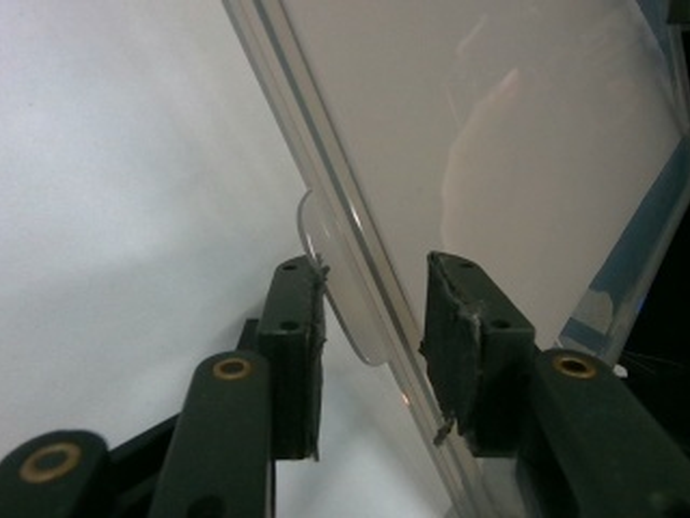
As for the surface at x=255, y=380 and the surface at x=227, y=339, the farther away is the surface at x=227, y=339.
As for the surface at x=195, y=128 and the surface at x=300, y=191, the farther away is the surface at x=300, y=191.
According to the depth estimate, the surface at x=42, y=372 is 4 inches from the camera.
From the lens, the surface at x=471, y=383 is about 3 inches away.
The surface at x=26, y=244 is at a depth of 4 inches.
